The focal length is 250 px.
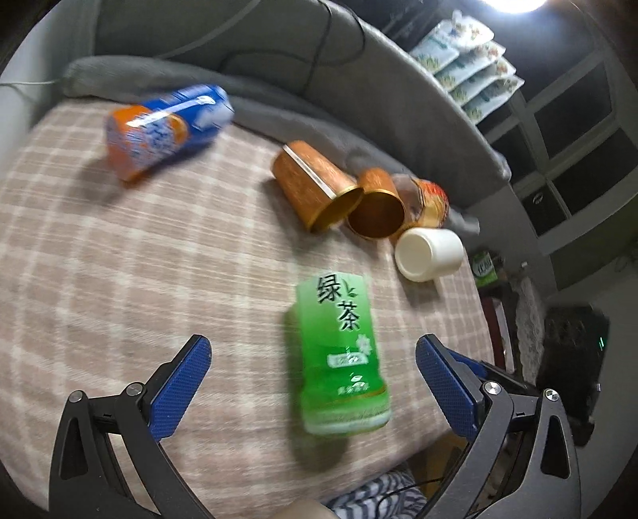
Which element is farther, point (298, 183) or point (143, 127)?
point (298, 183)

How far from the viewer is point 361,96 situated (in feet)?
0.946

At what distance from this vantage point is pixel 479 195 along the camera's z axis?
18.78 inches

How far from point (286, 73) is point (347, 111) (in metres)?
0.110

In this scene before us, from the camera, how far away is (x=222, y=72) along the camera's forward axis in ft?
0.789

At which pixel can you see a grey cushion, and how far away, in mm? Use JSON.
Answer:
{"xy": [358, 88], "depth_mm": 277}

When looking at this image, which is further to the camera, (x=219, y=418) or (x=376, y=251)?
(x=376, y=251)

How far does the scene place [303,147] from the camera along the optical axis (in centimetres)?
23.7

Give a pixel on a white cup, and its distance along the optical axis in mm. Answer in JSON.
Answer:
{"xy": [429, 259], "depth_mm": 282}

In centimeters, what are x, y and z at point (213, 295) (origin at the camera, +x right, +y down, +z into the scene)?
(-8.0, 2.3, 18.1)

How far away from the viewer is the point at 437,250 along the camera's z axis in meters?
0.280

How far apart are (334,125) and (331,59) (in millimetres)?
102

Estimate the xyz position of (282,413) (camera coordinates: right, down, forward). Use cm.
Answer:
(-2.6, 11.7, 16.8)

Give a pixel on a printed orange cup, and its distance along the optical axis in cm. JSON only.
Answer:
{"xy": [430, 199], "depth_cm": 31.2}

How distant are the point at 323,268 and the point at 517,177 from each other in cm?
204.6

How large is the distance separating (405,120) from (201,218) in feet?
1.099

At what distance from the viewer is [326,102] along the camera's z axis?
0.299m

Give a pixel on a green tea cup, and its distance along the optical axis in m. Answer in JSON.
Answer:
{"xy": [340, 351], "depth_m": 0.158}

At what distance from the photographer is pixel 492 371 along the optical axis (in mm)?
176

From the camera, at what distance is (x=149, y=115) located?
137 millimetres

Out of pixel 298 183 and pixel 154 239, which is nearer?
pixel 154 239
